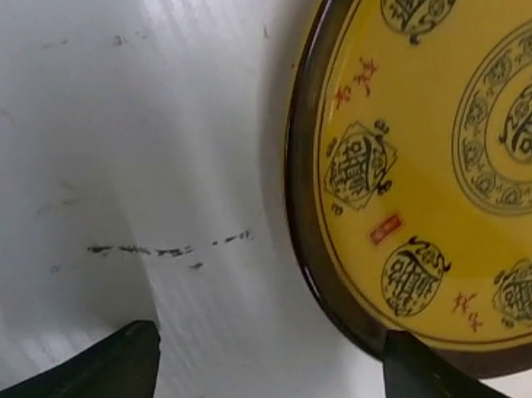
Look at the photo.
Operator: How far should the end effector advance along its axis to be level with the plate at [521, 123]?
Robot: About 0.047 m.
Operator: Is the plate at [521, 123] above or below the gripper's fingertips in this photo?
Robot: Above.
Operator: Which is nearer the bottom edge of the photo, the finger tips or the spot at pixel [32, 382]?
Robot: The spot at pixel [32, 382].
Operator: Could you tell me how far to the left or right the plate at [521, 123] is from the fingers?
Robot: 0.068 m right.
